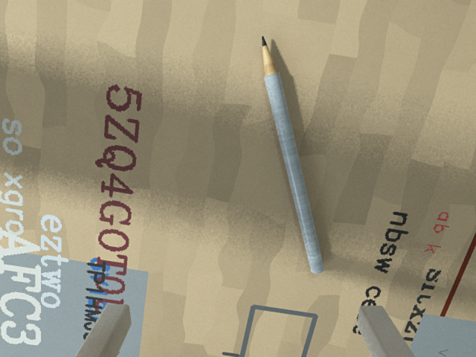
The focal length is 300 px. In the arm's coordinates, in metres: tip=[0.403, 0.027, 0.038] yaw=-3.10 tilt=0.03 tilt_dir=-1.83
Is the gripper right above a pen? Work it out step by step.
Pen: pixel (291, 160)
Spot straight below the gripper: (241, 226)
Offset right in the picture ~ 0.028 m
Offset up in the picture ~ 0.044 m
Picture right, in the arm's axes = (cos(yaw), sin(yaw)) = (cos(-3.10), sin(-3.10)) = (-0.999, -0.042)
Picture up, in the arm's axes = (-sin(yaw), cos(yaw)) = (0.042, -0.999)
Move = offset right * picture right + offset up * picture up = 0.028 * (-0.999, -0.042) + 0.044 * (0.042, -0.999) = (-0.026, -0.045) m
Goal = tip + move = (0.403, 0.027) + (-0.026, -0.045) = (0.377, -0.018) m
Distance to move = sqrt((-0.026)**2 + (-0.045)**2) = 0.052 m
Lined up (within 0.02 m)? 0.052 >= 0.02, so no
